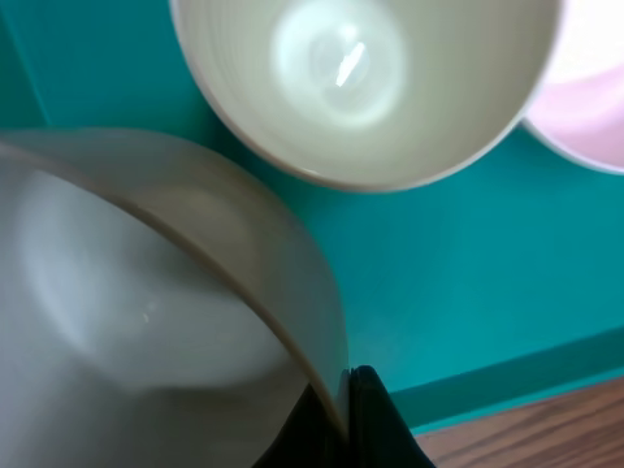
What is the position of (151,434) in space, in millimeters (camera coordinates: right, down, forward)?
(-58, 73, 158)

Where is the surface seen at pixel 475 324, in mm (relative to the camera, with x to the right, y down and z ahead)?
(76, 42, 190)

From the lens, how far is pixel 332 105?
0.163m

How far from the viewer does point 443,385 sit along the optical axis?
19.6cm

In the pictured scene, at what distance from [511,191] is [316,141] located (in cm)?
8.8

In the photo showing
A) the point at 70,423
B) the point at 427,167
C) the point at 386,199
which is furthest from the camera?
the point at 386,199

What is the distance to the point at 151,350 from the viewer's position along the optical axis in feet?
0.551

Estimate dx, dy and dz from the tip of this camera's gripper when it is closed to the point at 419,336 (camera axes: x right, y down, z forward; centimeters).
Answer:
(4.2, 1.3, 9.6)

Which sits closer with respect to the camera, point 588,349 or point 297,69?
point 297,69

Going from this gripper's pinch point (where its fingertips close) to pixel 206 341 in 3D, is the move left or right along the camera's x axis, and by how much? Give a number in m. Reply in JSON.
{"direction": "left", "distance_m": 0.048}

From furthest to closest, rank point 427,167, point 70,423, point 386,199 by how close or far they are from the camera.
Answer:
point 386,199 → point 70,423 → point 427,167

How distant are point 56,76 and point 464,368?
0.690 feet

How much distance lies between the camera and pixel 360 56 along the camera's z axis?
0.158 metres

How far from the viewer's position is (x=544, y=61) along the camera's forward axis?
8.4 cm

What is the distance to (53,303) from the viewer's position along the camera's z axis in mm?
152

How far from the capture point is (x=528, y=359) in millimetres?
194

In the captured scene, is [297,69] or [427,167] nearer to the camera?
[427,167]

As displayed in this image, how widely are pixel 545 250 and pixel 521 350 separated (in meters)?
0.050

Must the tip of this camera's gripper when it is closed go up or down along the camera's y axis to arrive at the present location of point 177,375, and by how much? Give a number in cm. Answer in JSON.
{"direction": "down", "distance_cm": 2.1}

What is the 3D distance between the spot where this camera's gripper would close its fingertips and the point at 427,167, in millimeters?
55

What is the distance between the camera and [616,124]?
0.156 m

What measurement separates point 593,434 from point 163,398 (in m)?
0.216

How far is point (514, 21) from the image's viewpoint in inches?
3.74

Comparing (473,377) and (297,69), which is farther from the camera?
(473,377)

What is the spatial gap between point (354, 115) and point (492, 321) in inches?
4.47

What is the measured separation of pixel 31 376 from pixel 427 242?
0.151 m

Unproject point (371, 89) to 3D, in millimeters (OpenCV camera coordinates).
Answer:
(23, -55, 160)
